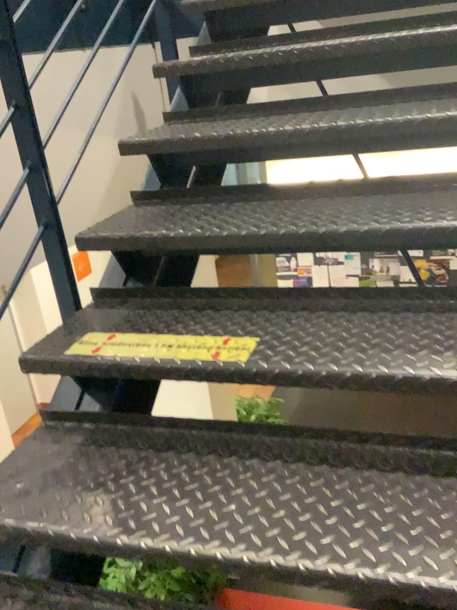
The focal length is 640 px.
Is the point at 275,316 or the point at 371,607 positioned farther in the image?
the point at 275,316

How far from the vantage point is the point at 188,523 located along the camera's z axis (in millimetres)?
1061

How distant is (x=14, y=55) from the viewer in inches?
56.0

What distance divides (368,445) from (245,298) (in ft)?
1.53

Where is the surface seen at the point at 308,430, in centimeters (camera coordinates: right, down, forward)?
(15, 24, 123)

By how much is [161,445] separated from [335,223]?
0.60 meters

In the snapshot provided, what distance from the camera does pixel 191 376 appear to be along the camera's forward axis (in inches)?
48.5

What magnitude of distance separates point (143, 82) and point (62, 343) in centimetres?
269

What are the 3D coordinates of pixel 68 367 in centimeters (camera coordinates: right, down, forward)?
(-33, 13, 132)

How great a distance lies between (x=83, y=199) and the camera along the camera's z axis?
3386mm

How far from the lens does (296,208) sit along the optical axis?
59.2 inches

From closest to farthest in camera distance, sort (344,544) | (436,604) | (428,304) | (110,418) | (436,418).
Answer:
(436,604) < (344,544) < (436,418) < (428,304) < (110,418)

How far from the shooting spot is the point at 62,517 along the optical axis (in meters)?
1.12

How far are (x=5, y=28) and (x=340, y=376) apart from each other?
3.35 ft

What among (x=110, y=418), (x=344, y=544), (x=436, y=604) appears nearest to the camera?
(x=436, y=604)

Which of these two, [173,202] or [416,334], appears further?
[173,202]

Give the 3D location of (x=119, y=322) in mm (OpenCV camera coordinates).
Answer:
(-247, 40, 1463)

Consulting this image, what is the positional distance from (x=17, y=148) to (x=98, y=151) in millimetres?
2019

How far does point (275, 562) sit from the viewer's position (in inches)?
37.4

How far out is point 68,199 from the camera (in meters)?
3.27

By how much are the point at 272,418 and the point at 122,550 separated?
36cm

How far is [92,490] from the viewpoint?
1.17m

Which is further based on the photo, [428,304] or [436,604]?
[428,304]
